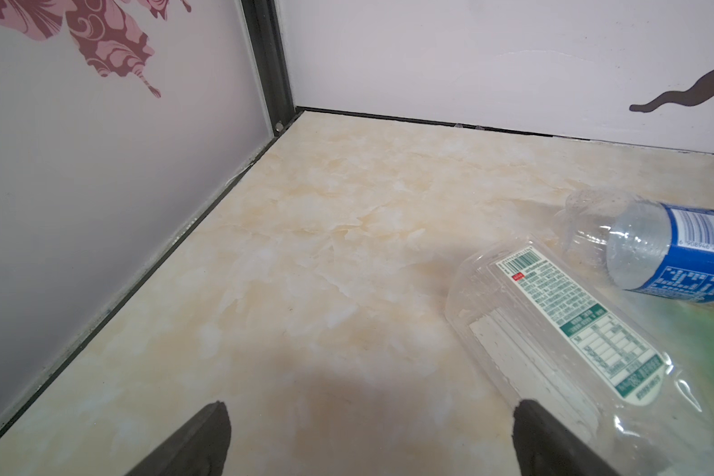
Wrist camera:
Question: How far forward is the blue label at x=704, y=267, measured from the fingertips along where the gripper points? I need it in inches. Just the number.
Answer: 3.5

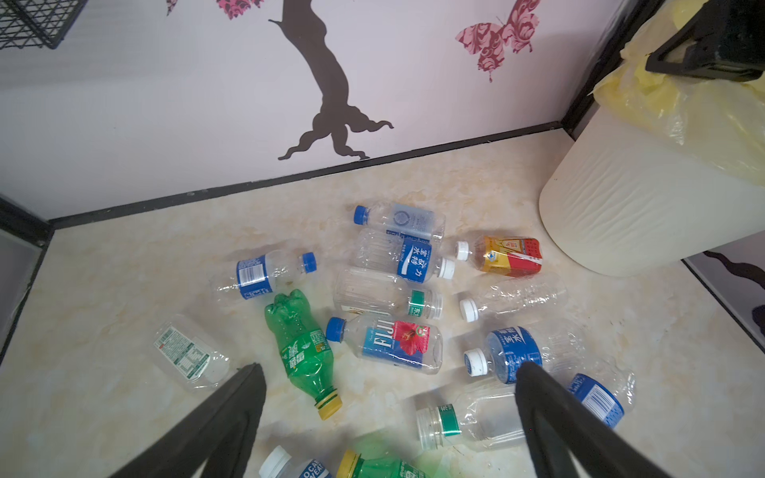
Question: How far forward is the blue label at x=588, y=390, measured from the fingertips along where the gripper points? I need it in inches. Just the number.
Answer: 6.0

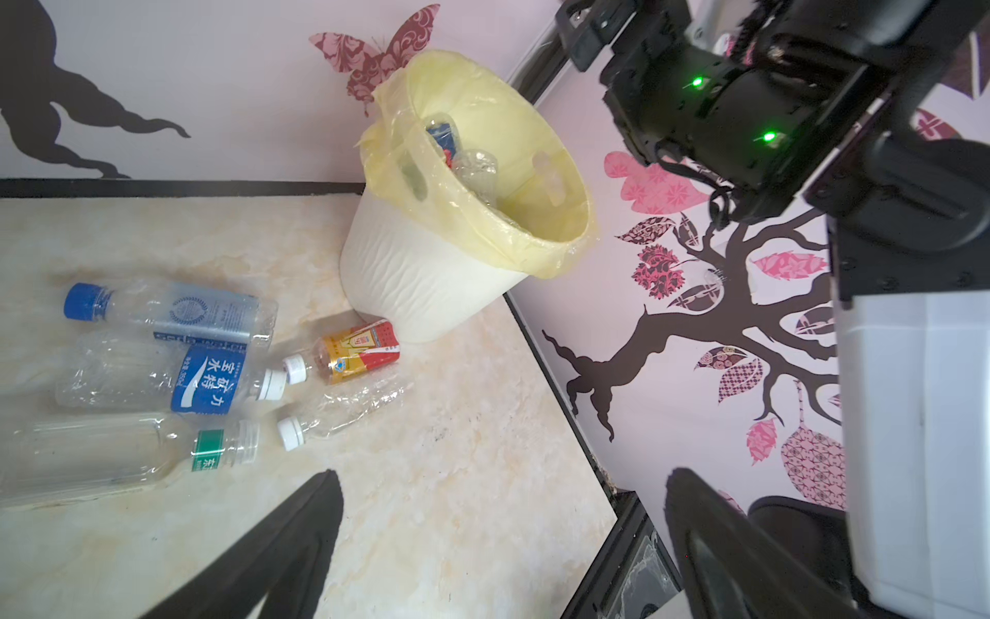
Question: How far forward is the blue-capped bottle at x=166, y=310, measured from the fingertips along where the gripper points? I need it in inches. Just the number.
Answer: 9.4

